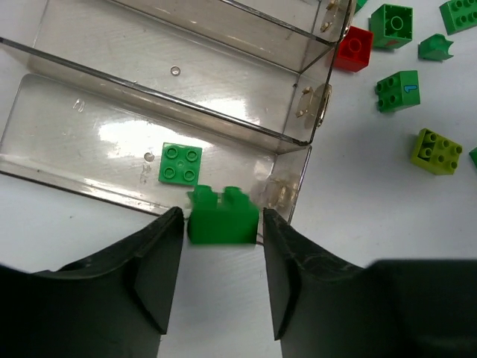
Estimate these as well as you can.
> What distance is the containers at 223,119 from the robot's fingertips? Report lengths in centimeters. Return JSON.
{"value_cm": 8.2}
